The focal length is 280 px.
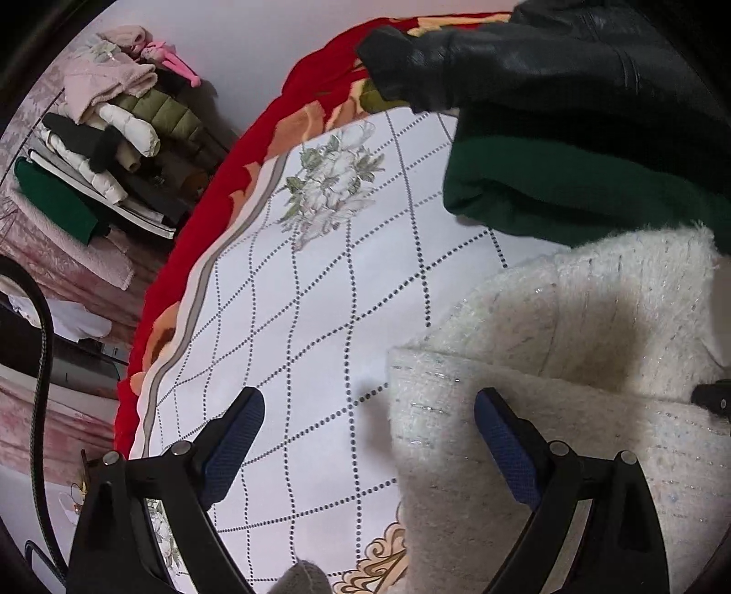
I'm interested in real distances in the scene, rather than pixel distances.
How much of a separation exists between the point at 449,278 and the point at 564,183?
0.104m

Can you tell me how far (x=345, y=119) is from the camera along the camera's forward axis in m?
0.343

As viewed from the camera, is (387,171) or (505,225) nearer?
(505,225)

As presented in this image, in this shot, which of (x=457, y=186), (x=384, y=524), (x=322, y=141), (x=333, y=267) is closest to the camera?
(x=384, y=524)

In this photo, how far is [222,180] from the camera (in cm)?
42.5

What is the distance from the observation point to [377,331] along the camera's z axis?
0.654 ft

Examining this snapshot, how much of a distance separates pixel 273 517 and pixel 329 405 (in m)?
0.114

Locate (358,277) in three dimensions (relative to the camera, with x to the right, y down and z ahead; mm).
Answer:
(-8, -24, 224)

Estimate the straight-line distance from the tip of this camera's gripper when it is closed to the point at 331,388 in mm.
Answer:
76

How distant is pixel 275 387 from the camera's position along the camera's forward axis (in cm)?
22.0

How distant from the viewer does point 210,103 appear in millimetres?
992

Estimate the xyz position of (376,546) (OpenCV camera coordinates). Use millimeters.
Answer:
(5, 159, 134)

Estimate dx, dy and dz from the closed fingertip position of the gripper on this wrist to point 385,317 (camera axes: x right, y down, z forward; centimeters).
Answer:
(1.3, -2.7, 7.0)

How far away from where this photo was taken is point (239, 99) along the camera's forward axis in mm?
980

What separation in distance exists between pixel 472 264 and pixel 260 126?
0.536 m

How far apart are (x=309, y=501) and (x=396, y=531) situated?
69mm

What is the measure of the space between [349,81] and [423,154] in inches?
13.37

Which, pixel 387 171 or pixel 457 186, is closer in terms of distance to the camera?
pixel 457 186

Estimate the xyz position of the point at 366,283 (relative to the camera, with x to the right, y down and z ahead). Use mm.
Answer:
(-1, -18, 219)

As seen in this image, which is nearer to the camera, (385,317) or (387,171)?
(385,317)

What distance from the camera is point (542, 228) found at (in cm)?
15.8

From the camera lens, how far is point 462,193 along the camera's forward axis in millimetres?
173

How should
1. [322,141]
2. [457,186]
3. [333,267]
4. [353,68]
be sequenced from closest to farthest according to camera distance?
[457,186]
[333,267]
[322,141]
[353,68]

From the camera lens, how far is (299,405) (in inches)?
7.99

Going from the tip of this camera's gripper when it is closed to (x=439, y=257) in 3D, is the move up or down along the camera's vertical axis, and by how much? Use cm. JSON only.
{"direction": "up", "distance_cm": 7.1}

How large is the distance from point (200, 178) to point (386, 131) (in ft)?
5.050

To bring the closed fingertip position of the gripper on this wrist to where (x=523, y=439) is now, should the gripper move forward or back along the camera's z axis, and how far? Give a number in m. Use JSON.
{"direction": "back", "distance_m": 0.059}
